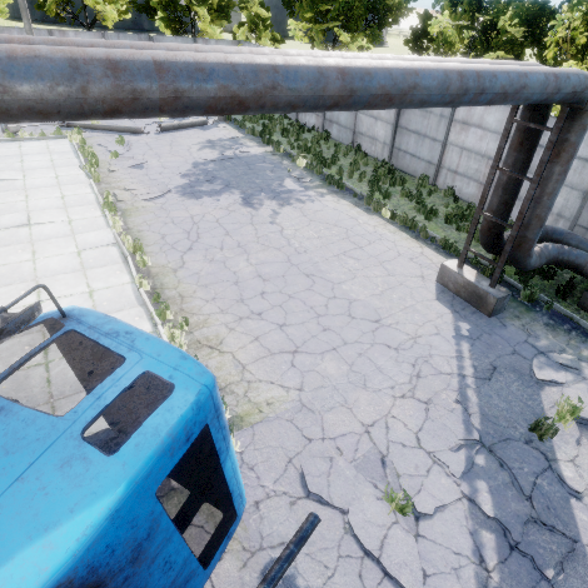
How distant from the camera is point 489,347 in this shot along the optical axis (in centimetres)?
878

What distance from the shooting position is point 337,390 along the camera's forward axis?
24.6 feet

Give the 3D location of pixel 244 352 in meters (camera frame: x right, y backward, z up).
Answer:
(-0.98, -8.17, -1.14)

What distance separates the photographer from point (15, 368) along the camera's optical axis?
3.31m

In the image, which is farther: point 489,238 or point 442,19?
point 442,19

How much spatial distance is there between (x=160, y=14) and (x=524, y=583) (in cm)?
3669

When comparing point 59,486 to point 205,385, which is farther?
point 205,385

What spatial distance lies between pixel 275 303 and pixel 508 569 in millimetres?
6296

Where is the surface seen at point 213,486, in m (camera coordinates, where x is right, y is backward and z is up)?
(-1.04, -5.39, -2.48)

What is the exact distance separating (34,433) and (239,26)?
108 feet

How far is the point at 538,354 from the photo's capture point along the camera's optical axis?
8.68 meters

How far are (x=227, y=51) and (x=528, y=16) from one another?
15165 millimetres

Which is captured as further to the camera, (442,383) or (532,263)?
(532,263)

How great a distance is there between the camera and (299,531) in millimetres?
3683

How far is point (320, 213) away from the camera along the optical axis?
45.5ft

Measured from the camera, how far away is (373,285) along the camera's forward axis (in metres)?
10.4

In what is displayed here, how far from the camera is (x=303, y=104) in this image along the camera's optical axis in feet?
14.4

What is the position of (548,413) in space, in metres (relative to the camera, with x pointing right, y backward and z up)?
(4.69, -7.33, -2.17)

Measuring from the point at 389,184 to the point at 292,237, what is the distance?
665 cm

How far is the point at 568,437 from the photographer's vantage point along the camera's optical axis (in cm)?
698

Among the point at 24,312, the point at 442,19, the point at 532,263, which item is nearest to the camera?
the point at 24,312

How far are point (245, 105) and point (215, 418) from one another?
3.07 meters

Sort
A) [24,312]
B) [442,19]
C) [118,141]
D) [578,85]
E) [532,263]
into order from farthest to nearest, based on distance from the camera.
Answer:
[442,19]
[118,141]
[532,263]
[578,85]
[24,312]
